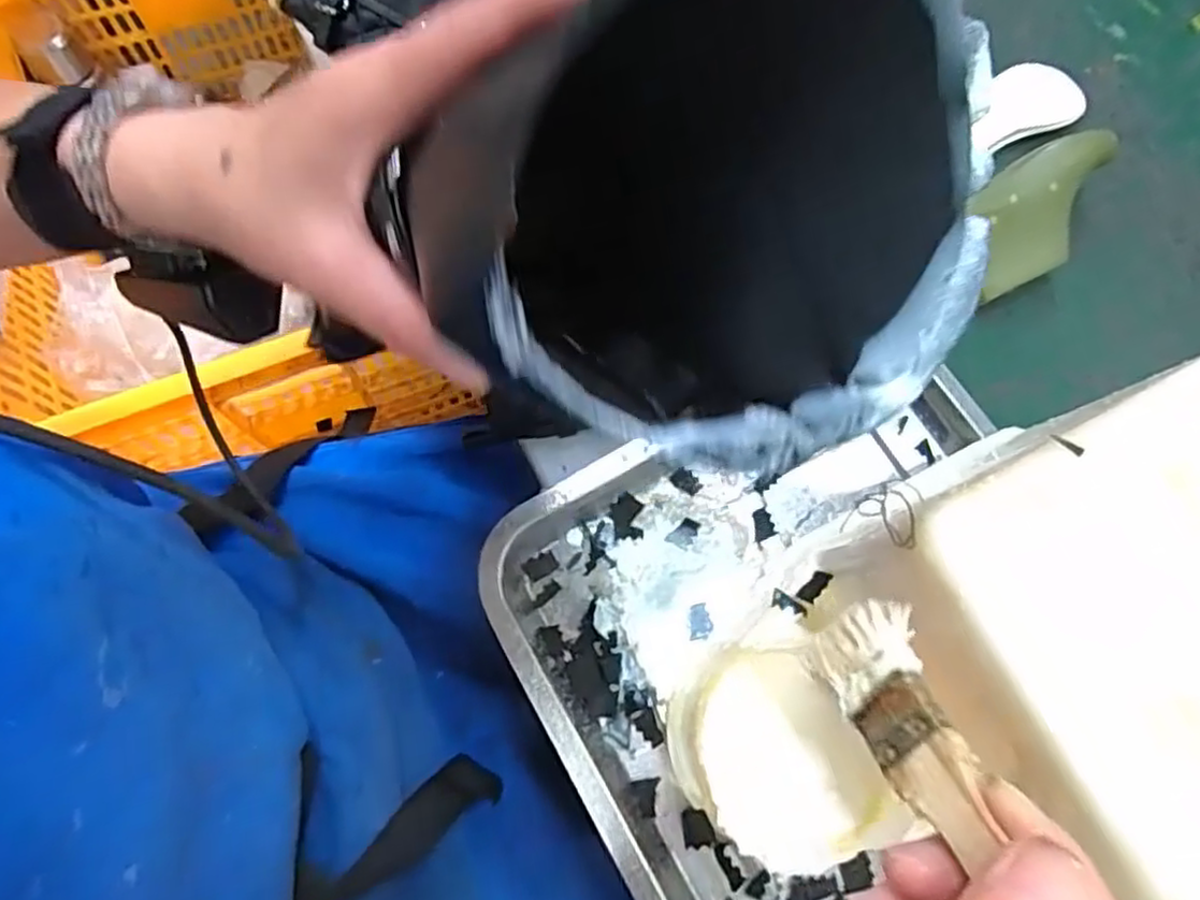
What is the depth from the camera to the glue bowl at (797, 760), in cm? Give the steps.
Edge pixels: (711, 657), (850, 861)
Physical size across the line of sight ≈ 11.2 cm
Size in the image = √((850 − 711)² + (861 − 657)²) = 247 px
Focal length ≈ 720 px
Depth = focal length × physical size ÷ size in the image = 720 × 11.2 ÷ 247 = 32.6 cm
